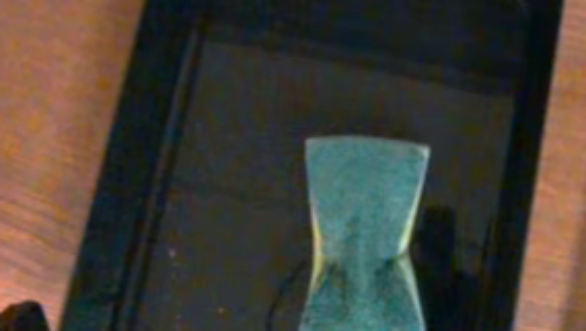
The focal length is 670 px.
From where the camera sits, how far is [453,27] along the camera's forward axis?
1.064 feet

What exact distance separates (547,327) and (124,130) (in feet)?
0.707

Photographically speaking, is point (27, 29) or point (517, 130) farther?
point (27, 29)

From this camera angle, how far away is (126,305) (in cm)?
34.2

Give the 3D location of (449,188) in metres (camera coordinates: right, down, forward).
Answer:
(0.075, 0.011, 0.317)

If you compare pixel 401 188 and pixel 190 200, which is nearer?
pixel 401 188

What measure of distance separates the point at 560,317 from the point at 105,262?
0.693 ft

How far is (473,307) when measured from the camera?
1.017 feet

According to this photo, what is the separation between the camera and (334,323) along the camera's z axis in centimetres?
29.3

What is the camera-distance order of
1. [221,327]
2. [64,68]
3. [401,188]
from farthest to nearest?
[64,68] → [221,327] → [401,188]

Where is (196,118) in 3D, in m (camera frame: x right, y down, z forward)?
(-0.047, -0.025, 0.346)

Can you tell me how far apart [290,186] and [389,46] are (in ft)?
0.279

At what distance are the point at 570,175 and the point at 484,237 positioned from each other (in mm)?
51

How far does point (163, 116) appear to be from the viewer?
0.343 meters

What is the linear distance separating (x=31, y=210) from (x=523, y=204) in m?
0.241

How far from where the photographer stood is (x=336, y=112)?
1.088 feet

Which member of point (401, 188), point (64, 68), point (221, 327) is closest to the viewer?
point (401, 188)

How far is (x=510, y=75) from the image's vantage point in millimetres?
317

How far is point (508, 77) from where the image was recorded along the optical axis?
0.317 metres

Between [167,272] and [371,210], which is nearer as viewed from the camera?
[371,210]

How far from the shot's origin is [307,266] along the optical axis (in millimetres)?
328

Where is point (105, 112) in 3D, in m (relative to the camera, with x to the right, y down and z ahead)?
(-0.094, -0.028, 0.356)

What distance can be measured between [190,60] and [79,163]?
0.076m
